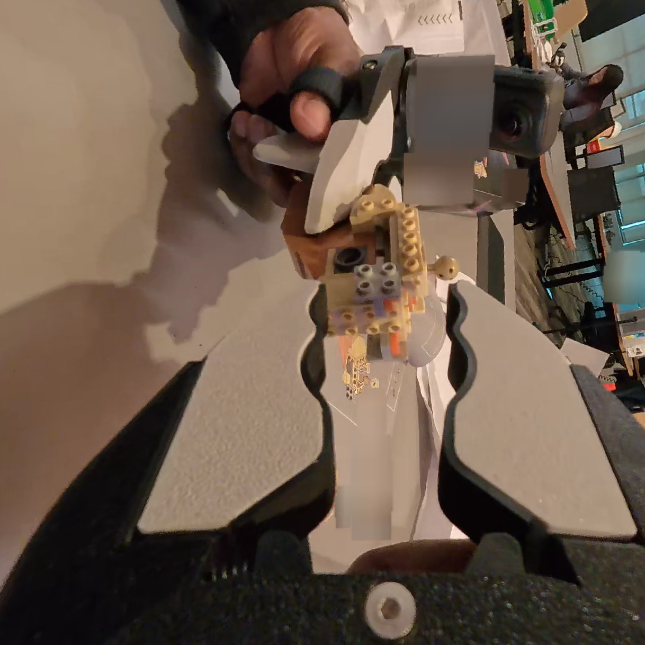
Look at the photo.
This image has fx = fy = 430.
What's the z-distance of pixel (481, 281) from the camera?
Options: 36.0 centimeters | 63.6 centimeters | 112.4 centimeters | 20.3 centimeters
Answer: 63.6 centimeters
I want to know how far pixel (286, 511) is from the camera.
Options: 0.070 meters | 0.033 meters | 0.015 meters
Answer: 0.070 meters
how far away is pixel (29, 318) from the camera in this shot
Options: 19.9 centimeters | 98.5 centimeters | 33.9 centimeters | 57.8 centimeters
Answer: 19.9 centimeters
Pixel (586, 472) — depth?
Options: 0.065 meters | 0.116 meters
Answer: 0.065 meters
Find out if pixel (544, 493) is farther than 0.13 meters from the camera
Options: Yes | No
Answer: No
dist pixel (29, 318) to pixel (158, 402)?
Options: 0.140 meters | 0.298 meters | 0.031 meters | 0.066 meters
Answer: 0.140 meters
